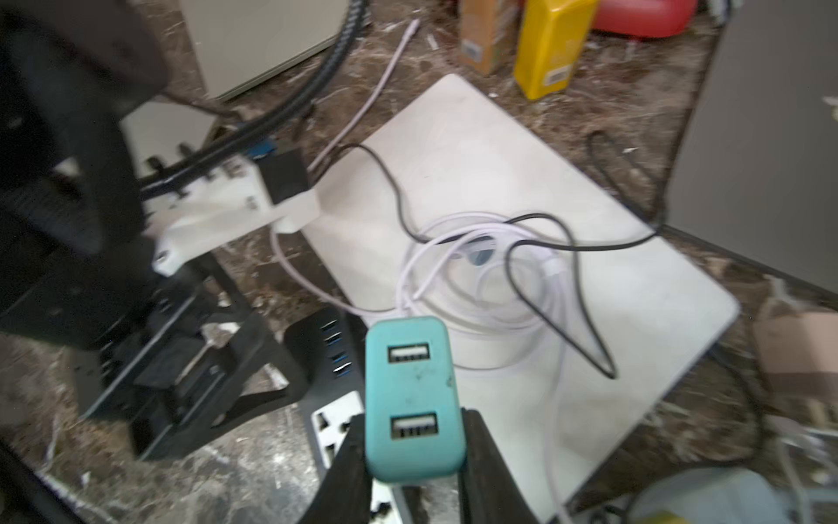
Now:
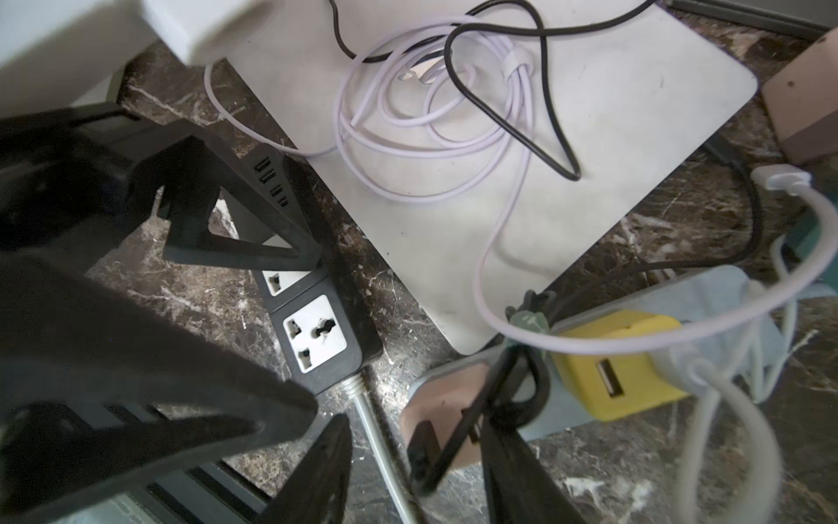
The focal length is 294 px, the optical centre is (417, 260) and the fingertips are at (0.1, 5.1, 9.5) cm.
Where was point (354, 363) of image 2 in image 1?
out of view
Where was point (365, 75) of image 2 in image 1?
[423, 253]
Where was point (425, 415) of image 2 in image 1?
out of view
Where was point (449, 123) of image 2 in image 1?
[498, 307]
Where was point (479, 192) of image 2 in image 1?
[524, 369]
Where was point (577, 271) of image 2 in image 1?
[615, 452]
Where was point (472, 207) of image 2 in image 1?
[520, 384]
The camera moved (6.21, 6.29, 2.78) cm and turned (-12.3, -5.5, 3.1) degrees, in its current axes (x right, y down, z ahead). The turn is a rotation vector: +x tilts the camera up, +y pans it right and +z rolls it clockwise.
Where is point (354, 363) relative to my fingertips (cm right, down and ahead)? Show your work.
Same point in image 1: out of view, so can't triangulate
Estimated depth ≈ 17.2 cm
Right of the camera ≈ -3.7 cm
Down from the camera ≈ 5.6 cm
Offset = (right, down, depth) − fingertips = (-3.7, 5.6, 17.2) − (0.1, 5.1, 9.5) = (-3.8, 0.5, 7.7) cm
Would closing now pinch that exact spot? no
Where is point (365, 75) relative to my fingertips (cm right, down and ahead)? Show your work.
Same point in image 1: (423, 253)
Lens distortion: small, but non-square pixels can throw off triangulation
Estimated depth ≈ 21.0 cm
Right of the camera ≈ -3.8 cm
Down from the camera ≈ -12.3 cm
Offset = (right, down, depth) − fingertips = (-3.8, -12.3, 21.0) − (0.1, 5.1, 9.5) = (-3.9, -17.4, 11.5) cm
Would closing now pinch that exact spot? no
